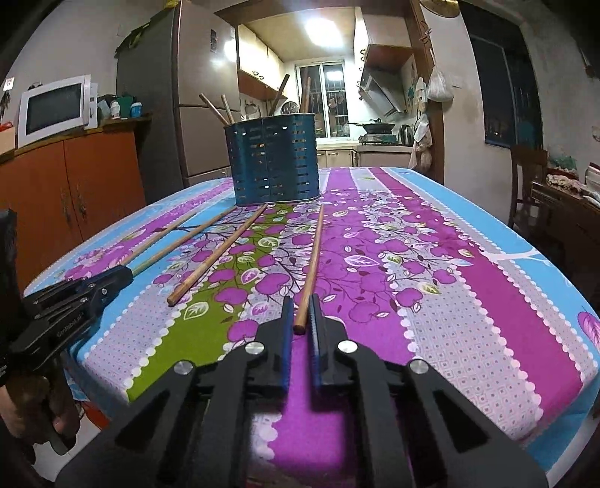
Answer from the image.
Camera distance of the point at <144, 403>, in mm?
About 40 millimetres.
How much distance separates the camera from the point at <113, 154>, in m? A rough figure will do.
Depth: 0.70 metres.
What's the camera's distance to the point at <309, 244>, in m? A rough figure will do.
About 0.22 metres.
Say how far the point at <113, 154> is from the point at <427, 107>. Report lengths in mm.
They're about 1811 millimetres apart.
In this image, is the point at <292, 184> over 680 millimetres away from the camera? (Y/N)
N
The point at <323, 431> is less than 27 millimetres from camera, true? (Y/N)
N
